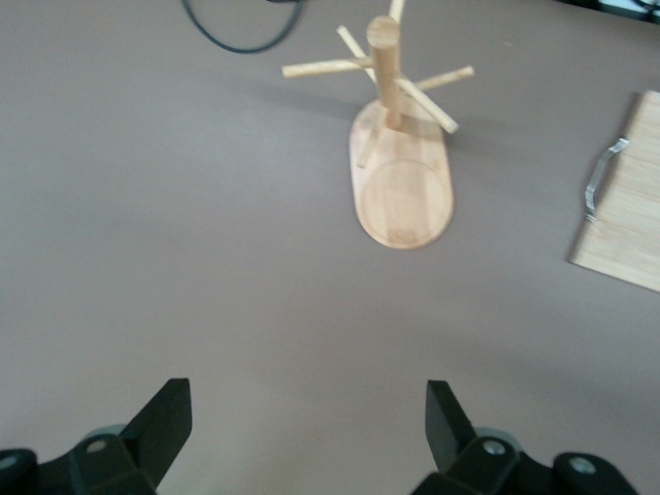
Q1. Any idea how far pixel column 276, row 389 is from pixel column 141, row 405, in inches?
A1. 9.7 inches.

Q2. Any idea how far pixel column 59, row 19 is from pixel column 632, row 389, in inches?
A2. 41.1 inches.

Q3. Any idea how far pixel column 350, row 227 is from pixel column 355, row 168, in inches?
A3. 3.4 inches.

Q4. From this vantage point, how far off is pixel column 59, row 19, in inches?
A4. 25.4 inches.

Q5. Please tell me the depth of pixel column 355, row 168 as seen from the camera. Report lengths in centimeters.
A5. 58.5 centimeters.

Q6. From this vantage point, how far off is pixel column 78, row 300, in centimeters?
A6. 68.5 centimeters.

